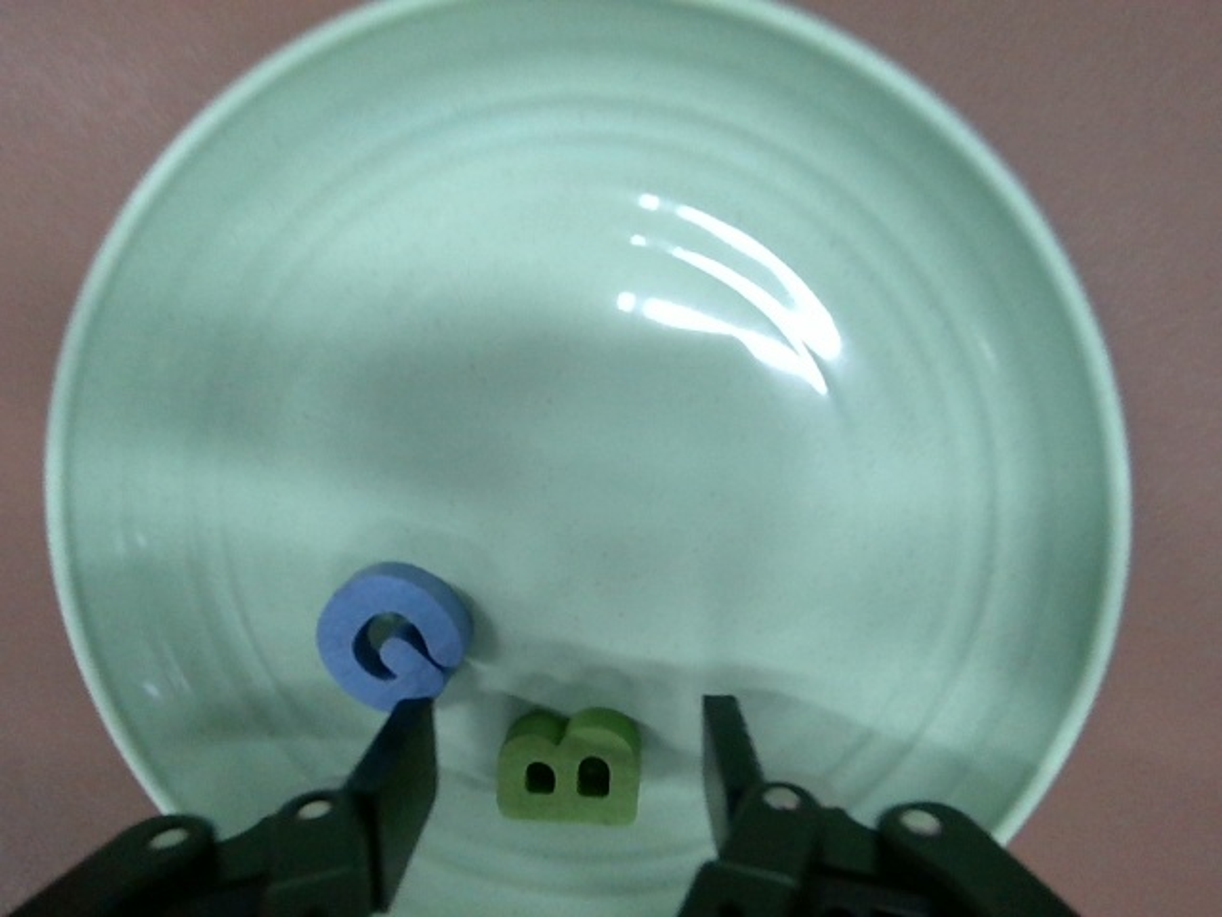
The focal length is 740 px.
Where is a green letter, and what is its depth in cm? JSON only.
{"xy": [568, 765], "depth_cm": 15.3}
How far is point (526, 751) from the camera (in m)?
0.15
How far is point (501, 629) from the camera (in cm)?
15.8
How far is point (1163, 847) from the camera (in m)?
0.16
